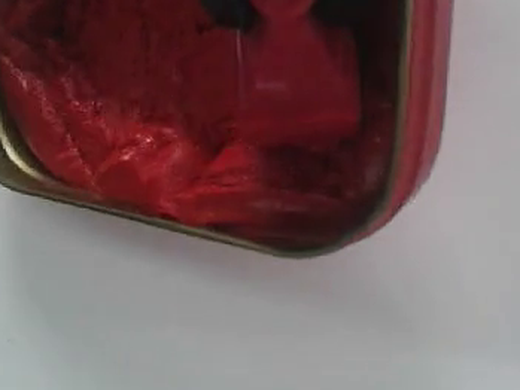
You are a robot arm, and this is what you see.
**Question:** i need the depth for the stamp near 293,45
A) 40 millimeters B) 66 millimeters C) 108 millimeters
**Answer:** C

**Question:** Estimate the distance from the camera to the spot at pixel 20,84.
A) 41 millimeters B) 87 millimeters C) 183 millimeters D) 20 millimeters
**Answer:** C

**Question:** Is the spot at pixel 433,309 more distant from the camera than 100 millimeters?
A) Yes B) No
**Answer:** A

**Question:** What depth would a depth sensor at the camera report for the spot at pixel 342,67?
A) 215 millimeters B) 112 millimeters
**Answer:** B

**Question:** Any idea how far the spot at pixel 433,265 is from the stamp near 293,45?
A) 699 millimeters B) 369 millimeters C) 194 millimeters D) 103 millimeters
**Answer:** D

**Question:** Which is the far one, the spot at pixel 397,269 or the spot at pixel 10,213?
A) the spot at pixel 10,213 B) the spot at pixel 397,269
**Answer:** A

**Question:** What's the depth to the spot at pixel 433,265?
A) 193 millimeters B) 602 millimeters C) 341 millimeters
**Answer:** A

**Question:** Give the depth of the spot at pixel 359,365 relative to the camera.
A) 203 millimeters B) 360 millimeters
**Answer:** A

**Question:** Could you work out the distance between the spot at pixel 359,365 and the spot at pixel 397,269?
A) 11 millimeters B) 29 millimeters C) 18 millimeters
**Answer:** B

